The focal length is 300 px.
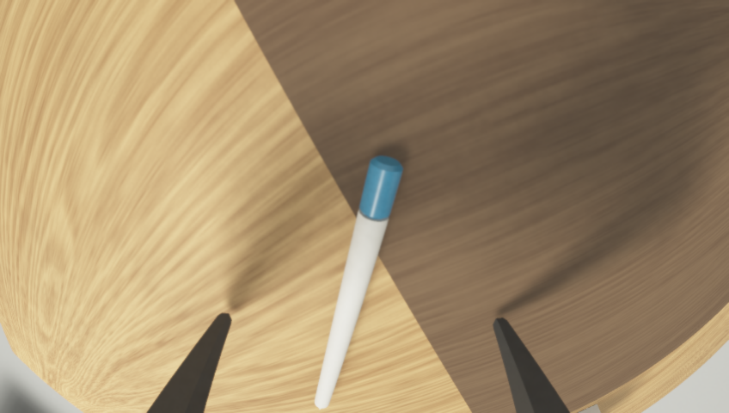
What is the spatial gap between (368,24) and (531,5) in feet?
0.129

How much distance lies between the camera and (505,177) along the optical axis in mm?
73

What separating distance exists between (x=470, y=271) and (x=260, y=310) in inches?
2.93

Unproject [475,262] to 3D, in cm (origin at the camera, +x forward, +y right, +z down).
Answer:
(8.8, 3.5, 1.8)

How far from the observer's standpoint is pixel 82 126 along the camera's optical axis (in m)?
0.064

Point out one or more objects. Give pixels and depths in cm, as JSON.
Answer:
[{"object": "pen", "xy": [358, 267], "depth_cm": 7.8}]

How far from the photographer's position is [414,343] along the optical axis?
0.109 m

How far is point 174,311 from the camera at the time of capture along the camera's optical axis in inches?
4.13

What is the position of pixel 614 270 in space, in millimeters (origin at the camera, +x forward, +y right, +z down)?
(92, 104, 27)

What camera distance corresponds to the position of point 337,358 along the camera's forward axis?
101 millimetres

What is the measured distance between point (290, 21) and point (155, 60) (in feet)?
0.125

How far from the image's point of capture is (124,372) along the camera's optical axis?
15.4 centimetres

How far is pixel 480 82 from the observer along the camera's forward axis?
62mm

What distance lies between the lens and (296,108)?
6.5cm
